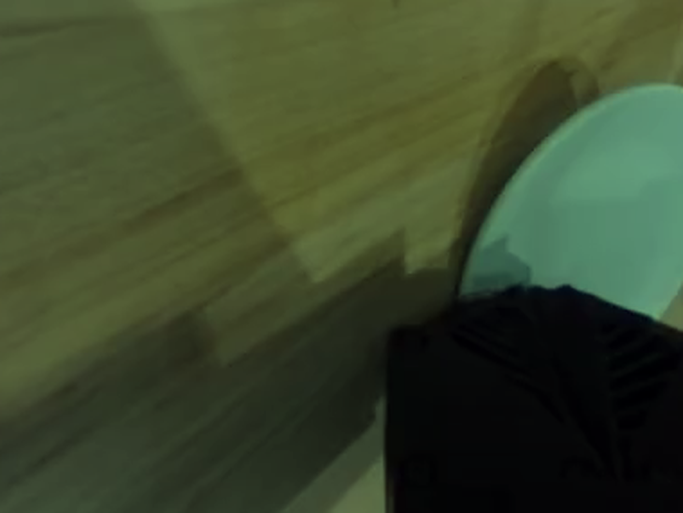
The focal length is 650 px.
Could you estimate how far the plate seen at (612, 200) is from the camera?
~19.6 cm.
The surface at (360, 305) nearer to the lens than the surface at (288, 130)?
No.
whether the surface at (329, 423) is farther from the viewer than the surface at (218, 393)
Yes.
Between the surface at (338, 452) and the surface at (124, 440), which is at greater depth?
The surface at (338, 452).
